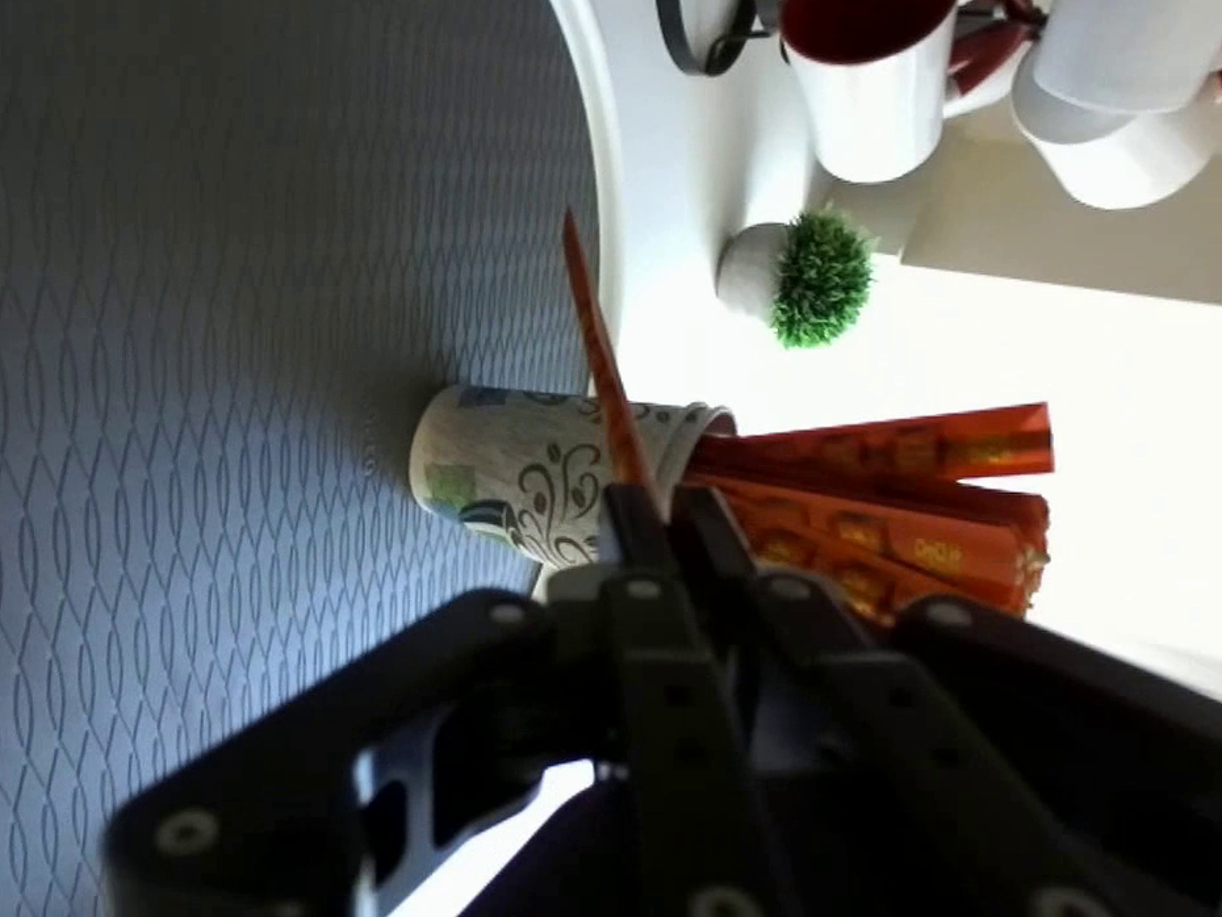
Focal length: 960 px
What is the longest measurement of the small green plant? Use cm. ~11 centimetres
